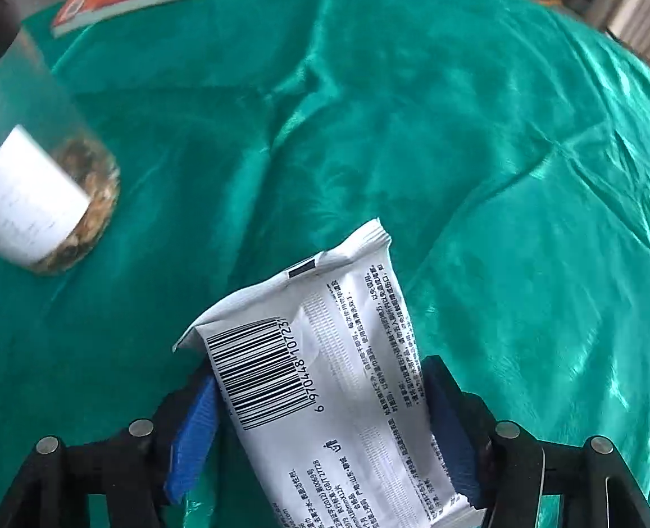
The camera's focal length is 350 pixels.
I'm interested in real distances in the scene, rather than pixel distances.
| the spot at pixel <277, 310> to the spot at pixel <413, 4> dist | 27 cm |
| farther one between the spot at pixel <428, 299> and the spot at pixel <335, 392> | the spot at pixel <428, 299> |
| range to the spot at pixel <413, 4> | 22 cm |
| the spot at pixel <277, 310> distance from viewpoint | 11 cm |
